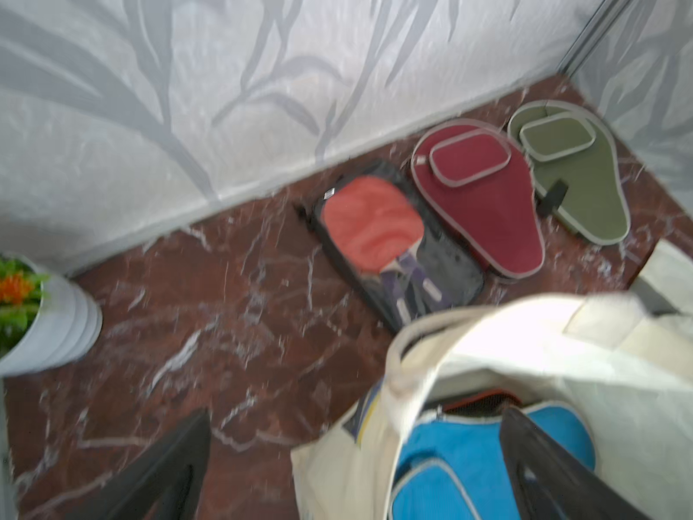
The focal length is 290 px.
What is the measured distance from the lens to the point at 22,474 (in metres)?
0.377

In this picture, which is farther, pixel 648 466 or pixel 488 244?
pixel 488 244

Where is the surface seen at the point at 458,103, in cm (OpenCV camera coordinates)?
(23.4, -30.4, 59.5)

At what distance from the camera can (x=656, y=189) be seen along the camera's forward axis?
532 mm

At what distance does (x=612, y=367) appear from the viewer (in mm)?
210

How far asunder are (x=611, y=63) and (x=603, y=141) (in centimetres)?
19.1

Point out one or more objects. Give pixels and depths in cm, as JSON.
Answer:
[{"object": "olive zip cover", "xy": [579, 181], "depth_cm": 51.2}, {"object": "back wall", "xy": [165, 112], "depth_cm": 36.2}, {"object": "black case", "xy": [449, 270], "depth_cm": 44.5}, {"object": "maroon zip cover", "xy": [486, 210], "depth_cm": 46.8}, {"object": "red-faced paddle", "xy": [370, 222], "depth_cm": 47.2}]

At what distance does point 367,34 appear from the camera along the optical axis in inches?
15.53

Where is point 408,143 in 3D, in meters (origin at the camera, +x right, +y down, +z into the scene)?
(0.120, -0.211, 0.557)

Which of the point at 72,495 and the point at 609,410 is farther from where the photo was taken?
the point at 72,495

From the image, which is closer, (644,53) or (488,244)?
(488,244)

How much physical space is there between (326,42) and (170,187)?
30.7 cm

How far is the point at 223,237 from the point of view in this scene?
1.590 ft

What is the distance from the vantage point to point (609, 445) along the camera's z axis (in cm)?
30.2

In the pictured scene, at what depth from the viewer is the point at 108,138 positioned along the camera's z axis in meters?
0.358

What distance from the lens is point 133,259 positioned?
1.541 ft

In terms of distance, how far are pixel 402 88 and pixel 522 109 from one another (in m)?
0.255

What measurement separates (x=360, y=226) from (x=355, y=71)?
0.714 ft
